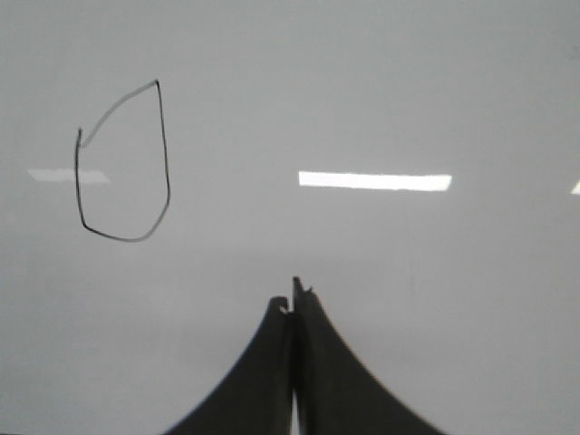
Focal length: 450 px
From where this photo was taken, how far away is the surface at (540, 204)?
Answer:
About 13.4 inches.
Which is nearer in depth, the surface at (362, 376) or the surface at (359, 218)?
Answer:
The surface at (362, 376) is in front.
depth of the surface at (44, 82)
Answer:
Around 15.5 inches.
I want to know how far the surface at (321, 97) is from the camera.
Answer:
Roughly 14.4 inches from the viewpoint.
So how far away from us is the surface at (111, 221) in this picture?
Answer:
Close to 14.8 inches.
